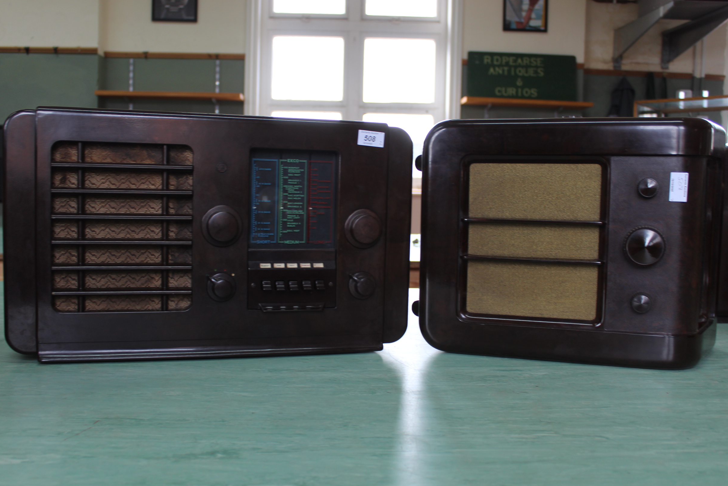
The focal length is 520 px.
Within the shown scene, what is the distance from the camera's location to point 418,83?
13.7 feet

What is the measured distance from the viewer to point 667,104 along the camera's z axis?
127 inches

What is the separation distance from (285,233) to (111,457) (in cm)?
31

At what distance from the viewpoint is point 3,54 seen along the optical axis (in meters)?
3.76

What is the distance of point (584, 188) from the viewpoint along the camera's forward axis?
0.59m

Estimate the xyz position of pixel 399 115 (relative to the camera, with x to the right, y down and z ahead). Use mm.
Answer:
(282, -1031, 4209)

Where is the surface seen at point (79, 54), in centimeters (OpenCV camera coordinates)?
(-207, -137, 377)

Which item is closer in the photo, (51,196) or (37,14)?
(51,196)

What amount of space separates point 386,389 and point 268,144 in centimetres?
30

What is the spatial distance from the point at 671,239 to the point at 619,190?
74 millimetres

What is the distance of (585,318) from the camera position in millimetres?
596

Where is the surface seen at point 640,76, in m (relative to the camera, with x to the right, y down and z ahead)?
(2.21, -1.33, 4.19)

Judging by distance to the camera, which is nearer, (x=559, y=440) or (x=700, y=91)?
(x=559, y=440)

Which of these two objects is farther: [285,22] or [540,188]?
[285,22]

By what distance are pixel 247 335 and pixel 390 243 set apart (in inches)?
7.8

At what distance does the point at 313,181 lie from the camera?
2.01 feet

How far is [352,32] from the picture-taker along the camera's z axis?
4.06 metres

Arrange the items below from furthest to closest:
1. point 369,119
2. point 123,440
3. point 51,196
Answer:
point 369,119 > point 51,196 > point 123,440

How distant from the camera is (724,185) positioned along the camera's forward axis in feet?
2.48

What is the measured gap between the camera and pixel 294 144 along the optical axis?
60cm

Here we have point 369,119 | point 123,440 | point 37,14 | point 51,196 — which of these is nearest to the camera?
point 123,440

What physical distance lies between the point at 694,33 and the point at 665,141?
4231mm

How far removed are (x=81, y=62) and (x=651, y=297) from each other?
422 centimetres
